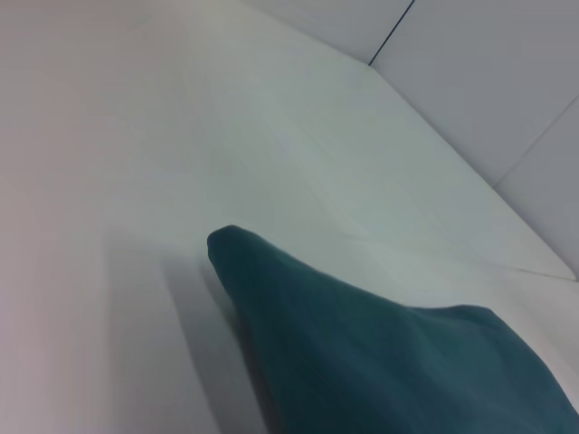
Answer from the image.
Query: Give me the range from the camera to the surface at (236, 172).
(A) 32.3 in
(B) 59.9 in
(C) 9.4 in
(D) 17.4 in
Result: (D) 17.4 in
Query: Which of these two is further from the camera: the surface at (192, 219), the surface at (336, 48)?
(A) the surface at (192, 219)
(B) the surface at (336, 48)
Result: (B) the surface at (336, 48)
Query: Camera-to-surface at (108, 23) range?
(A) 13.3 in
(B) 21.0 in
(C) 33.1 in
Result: (B) 21.0 in
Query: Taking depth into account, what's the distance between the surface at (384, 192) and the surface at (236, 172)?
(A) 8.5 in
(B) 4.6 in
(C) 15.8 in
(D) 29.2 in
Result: (A) 8.5 in
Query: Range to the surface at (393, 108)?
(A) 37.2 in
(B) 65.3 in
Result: (A) 37.2 in
